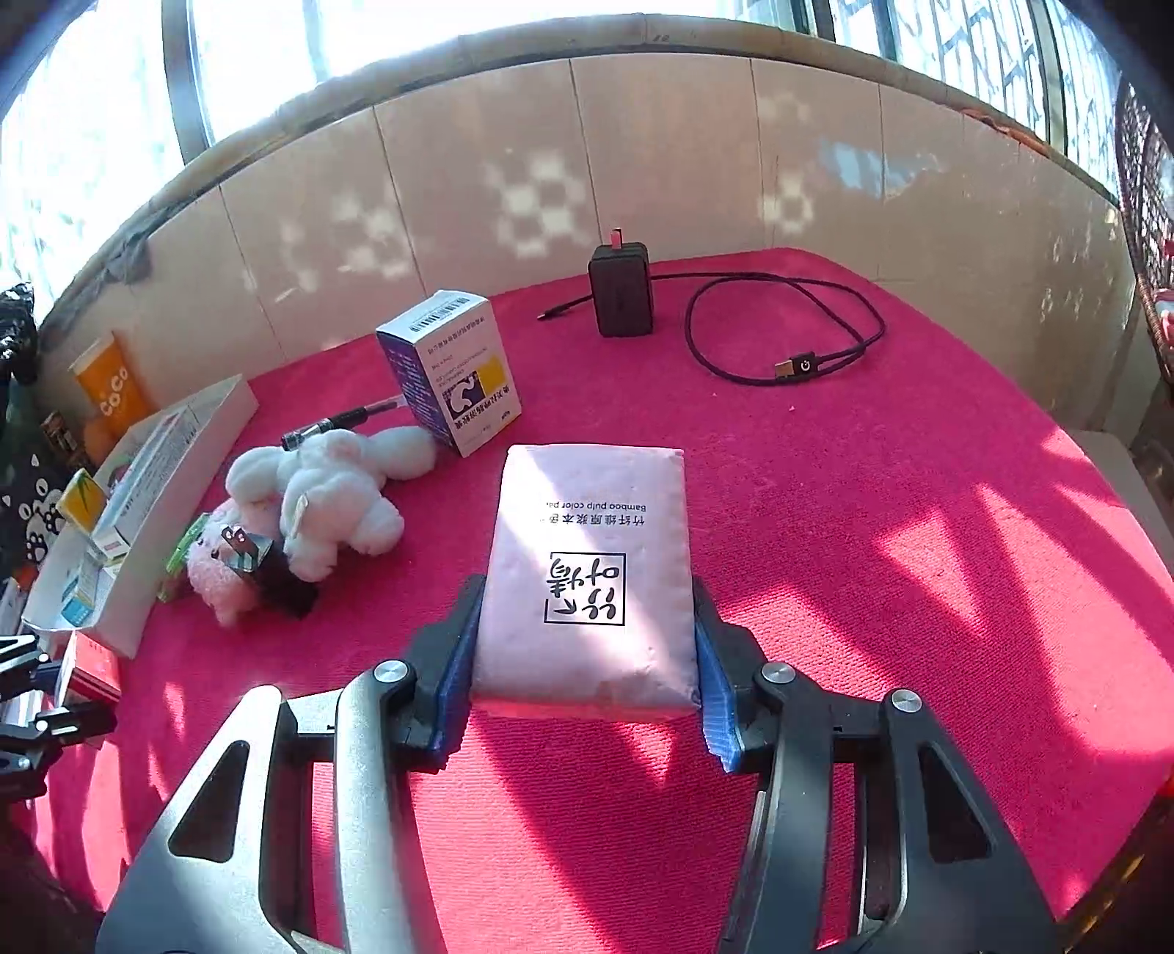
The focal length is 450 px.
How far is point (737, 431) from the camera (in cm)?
23.4
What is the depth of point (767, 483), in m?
0.203
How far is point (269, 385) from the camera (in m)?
0.423
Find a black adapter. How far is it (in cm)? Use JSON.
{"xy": [621, 286], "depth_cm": 30.3}
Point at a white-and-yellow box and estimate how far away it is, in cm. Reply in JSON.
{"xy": [446, 352], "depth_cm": 22.0}
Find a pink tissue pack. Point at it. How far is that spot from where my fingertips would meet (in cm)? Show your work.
Where the fingertips would meet: at (585, 604), depth ≈ 12.9 cm
Pink tissue pack: at (585, 630), depth ≈ 9.5 cm
Forward = object depth − fingertip depth = 9.5 − 12.9 = -3.4 cm
Right of the fingertips ≈ 0.0 cm
Down from the fingertips ≈ -0.4 cm
Distance = √(forward² + right² + down²) = √((-3.4)² + 0.0² + (-0.4)²) = 3.4 cm
